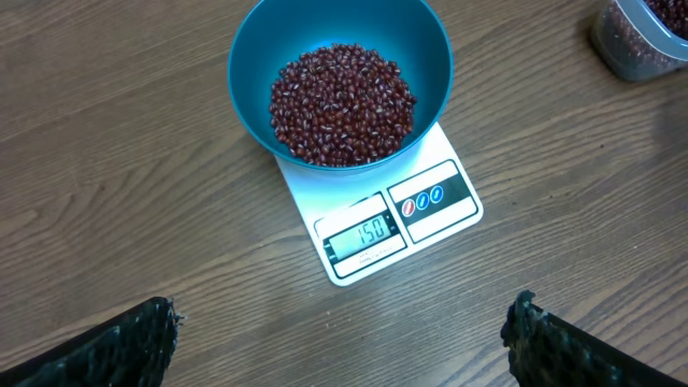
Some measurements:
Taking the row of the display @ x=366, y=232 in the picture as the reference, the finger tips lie below it.
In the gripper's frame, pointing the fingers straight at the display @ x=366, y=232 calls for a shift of 1.9 centimeters right and 9.6 centimeters down.
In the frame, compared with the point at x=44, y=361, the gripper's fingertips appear higher.
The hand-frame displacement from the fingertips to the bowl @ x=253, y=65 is 7.6 centimeters left, 4.1 centimeters up and 23.4 centimeters forward.
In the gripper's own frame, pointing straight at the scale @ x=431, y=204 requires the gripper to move down.
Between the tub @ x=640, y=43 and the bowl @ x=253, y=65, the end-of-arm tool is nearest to the bowl.
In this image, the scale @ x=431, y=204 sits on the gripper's right.
